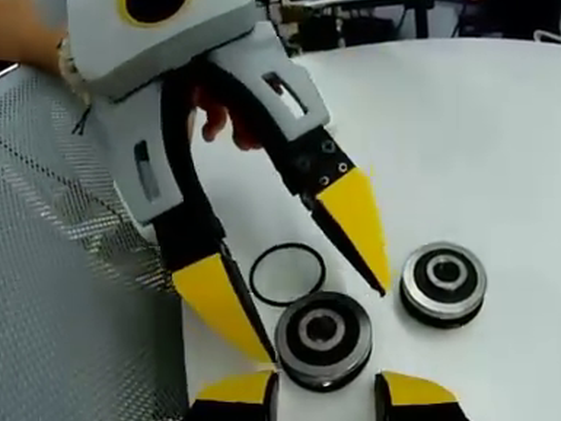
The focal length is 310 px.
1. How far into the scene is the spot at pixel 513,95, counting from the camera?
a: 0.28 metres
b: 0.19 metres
a: 0.28 metres
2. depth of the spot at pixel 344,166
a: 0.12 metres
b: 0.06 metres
a: 0.12 metres
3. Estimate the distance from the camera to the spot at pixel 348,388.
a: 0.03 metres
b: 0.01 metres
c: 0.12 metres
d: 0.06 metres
c: 0.12 metres
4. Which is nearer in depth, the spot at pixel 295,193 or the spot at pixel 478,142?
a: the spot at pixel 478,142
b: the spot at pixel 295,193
b: the spot at pixel 295,193
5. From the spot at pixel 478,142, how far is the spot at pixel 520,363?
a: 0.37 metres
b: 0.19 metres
b: 0.19 metres
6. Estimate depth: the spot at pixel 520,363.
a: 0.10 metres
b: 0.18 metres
a: 0.10 metres
